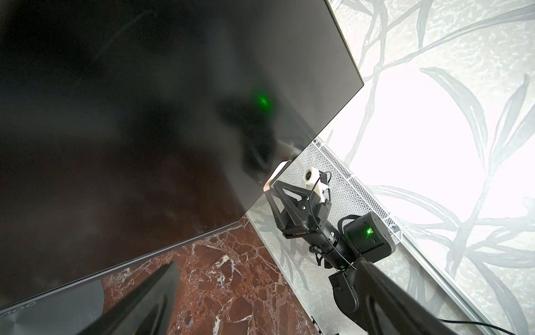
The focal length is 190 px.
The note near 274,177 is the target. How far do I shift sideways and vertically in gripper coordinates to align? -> right: 0.015 m / down: 0.086 m
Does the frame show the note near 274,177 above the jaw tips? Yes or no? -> yes
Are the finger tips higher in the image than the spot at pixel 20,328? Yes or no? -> yes
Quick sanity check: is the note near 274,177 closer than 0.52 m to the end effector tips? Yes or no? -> yes
